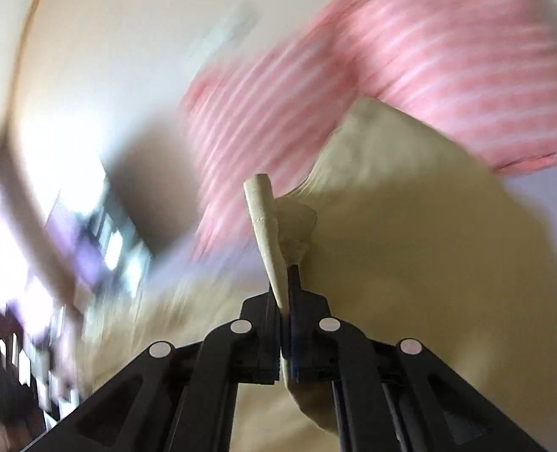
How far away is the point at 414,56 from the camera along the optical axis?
30.6 centimetres

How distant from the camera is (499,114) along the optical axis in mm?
247

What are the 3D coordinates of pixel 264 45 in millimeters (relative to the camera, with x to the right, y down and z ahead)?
(-36, -433, 519)

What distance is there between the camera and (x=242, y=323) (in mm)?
81

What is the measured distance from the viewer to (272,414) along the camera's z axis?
0.567ft

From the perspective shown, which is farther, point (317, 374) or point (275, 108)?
point (275, 108)

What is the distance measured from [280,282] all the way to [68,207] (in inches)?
59.19

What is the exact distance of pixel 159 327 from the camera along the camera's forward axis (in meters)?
0.363

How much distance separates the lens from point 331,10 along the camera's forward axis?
0.405 m

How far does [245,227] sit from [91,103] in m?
0.941

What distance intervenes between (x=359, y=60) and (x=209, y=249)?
53.2 cm

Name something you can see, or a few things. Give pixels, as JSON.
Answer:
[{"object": "khaki cloth", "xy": [412, 272]}]

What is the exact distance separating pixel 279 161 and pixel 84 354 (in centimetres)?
53.9

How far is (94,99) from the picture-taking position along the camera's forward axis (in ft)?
2.614

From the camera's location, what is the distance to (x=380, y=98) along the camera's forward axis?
42.7cm

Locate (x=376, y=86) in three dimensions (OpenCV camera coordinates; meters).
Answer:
(0.186, -0.262, 0.420)

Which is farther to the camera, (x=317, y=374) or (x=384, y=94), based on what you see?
(x=384, y=94)

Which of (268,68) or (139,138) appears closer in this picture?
(268,68)
